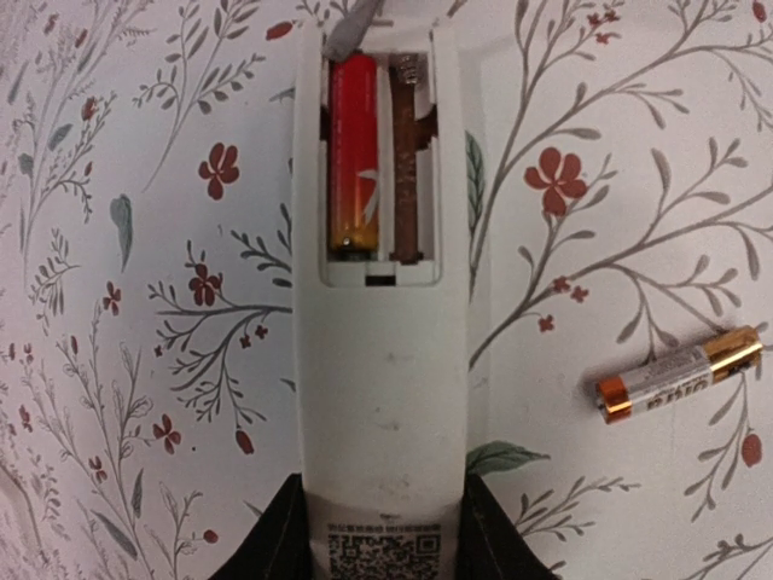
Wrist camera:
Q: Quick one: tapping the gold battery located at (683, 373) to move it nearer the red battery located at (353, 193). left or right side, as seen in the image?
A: right
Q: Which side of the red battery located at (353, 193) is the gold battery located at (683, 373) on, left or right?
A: right
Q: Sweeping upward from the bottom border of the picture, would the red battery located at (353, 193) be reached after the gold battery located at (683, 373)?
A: yes
